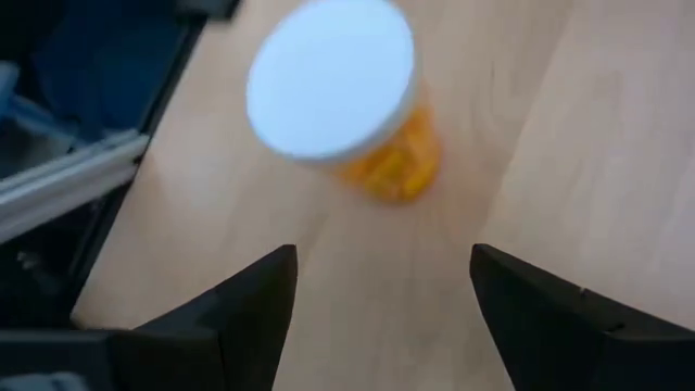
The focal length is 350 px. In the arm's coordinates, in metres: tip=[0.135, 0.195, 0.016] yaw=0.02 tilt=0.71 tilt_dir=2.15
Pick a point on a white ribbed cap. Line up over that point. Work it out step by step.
White ribbed cap: pixel (331, 85)
Where the gripper would land: (405, 262)
Gap right in the picture ~ 0.003 m
Gap up in the picture ~ 0.036 m
Picture right, in the arm's axes = (cos(yaw), sin(yaw)) = (cos(0.02), sin(0.02)) = (1.000, 0.020)
Picture up, in the arm's axes = (-sin(yaw), cos(yaw)) = (-0.020, 1.000)
Move = gap right * picture right + gap up * picture up = 0.003 * (1.000, 0.020) + 0.036 * (-0.020, 1.000) = (0.002, 0.036) m
Goal = tip + move = (0.135, 0.195) + (0.002, 0.036) = (0.137, 0.231) m
Distance to move = sqrt(0.002**2 + 0.036**2) = 0.036 m
Lined up already (within 0.02 m)? 0.036 >= 0.02, so no
